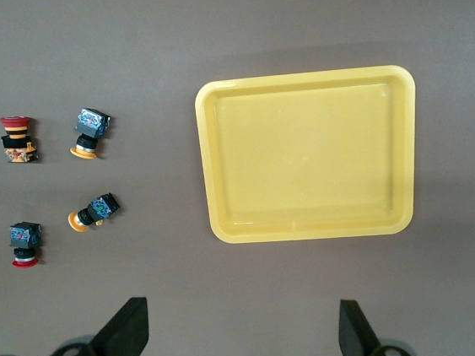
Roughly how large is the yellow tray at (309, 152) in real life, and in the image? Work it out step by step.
Real span ≈ 33.5 cm
Opposite edges: (202, 164), (413, 147)
Span in the image = √((413 − 202)² + (164 − 147)²) = 212 px
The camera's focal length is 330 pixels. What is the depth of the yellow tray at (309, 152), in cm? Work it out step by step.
Distance from the camera = focal length × real span ÷ span in the image = 330 × 33.5 ÷ 212 = 52.1 cm
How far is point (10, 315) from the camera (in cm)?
64.9
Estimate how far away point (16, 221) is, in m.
0.601
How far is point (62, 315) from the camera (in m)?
0.643
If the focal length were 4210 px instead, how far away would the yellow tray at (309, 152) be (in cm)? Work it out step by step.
Distance from the camera = focal length × real span ÷ span in the image = 4210 × 33.5 ÷ 212 = 665.3 cm
